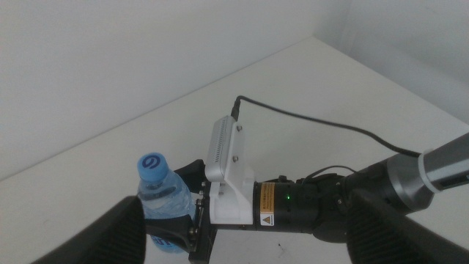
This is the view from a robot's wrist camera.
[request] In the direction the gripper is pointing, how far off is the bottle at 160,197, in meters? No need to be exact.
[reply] 0.20
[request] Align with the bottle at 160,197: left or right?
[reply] left
